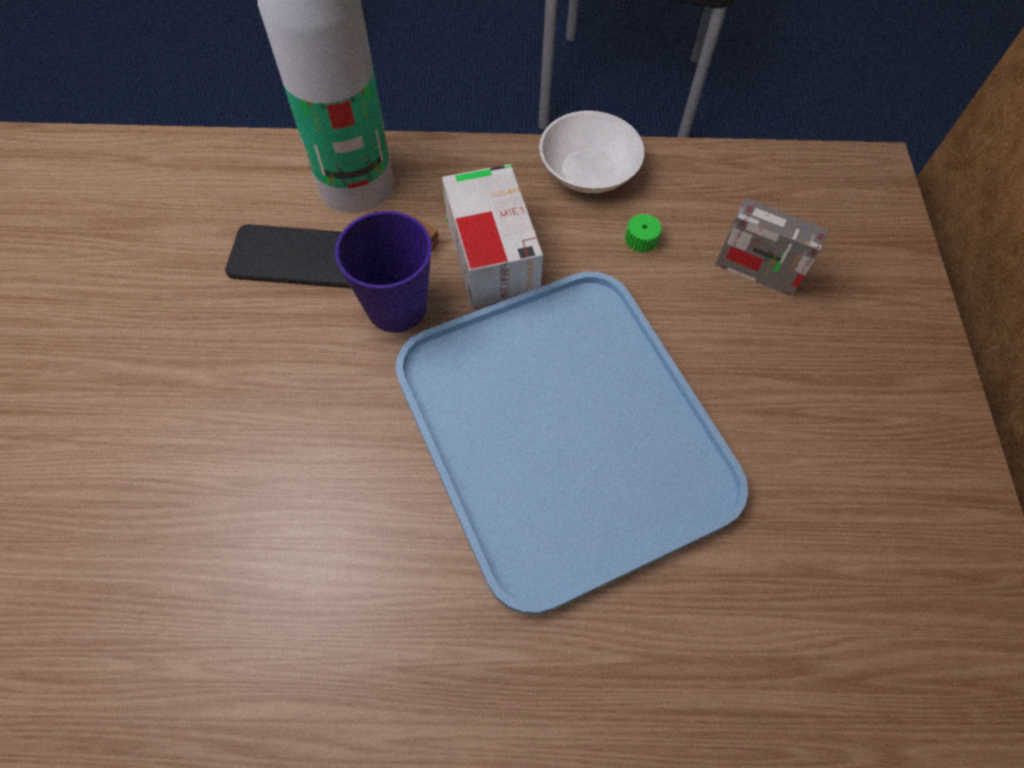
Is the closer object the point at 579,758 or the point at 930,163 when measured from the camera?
the point at 579,758

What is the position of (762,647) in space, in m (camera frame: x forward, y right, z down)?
(0.612, 0.211, 0.222)

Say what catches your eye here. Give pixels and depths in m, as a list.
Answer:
- cup (386, 262): 0.747 m
- box (492, 235): 0.724 m

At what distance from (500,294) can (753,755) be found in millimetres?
473

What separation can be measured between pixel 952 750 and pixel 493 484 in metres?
0.43

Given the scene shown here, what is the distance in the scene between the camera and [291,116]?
2027 mm

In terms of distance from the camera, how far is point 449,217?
780 millimetres

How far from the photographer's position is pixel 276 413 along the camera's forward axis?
2.316 feet

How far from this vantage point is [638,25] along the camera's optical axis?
7.302 feet

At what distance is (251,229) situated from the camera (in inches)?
31.46

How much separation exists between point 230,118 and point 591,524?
1.83 meters

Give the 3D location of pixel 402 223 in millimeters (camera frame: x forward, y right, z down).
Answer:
(703, -106, -155)

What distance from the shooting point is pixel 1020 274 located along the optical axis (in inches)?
29.71

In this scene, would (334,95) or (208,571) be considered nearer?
(208,571)

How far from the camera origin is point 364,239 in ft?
2.33

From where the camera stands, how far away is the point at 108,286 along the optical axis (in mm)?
772

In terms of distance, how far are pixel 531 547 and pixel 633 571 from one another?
0.301 ft

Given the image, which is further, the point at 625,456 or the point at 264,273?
the point at 264,273
